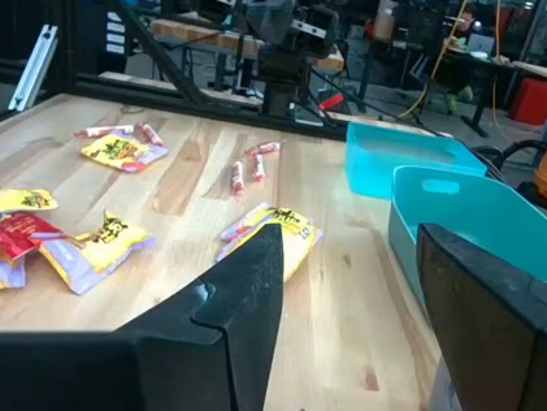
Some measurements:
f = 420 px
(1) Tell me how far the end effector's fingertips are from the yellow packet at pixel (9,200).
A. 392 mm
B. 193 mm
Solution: A
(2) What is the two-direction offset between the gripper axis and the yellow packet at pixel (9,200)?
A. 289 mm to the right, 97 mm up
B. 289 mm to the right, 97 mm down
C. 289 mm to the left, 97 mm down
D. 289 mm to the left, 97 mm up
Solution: C
